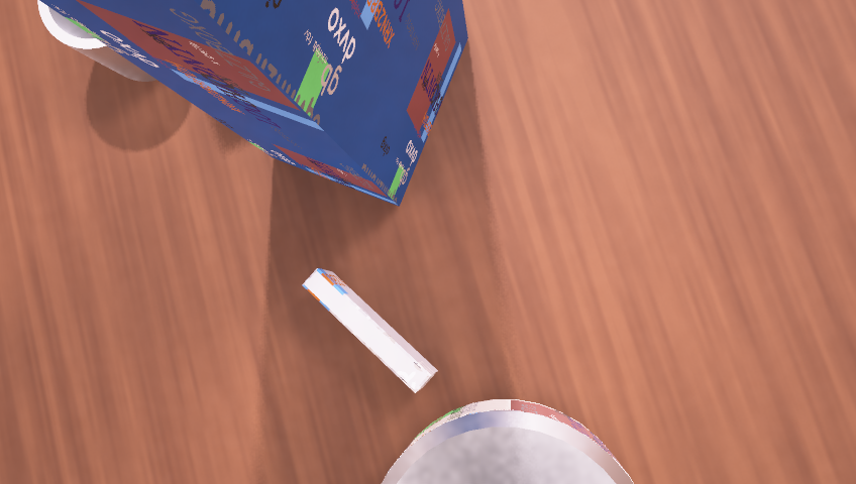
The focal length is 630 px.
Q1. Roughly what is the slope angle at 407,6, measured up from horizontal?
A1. 90 degrees

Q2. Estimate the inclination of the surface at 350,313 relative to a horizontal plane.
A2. 0 degrees

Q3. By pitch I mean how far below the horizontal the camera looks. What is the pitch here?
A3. 80 degrees

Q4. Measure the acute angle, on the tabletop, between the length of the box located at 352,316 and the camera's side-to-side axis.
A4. 42 degrees

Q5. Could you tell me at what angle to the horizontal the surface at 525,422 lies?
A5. 45 degrees

